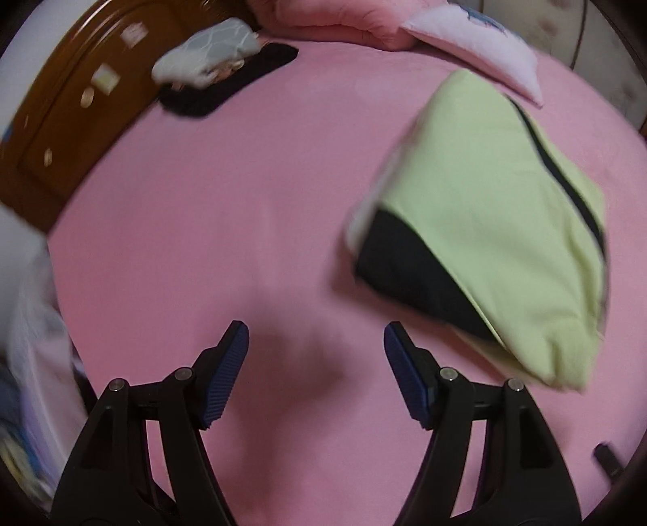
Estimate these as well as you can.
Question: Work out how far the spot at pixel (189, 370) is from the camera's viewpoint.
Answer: 3.0 in or so.

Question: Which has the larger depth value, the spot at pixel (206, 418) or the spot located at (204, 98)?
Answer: Probably the spot located at (204, 98).

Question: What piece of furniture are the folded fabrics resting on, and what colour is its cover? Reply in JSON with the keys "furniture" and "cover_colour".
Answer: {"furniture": "bed", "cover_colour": "pink"}

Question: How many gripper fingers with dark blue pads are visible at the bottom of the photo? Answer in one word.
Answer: Two

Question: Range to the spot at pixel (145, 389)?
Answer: That's 2.6 in.

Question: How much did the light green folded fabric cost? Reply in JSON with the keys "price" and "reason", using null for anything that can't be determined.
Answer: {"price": null, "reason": "The photo doesn't show what it cost."}

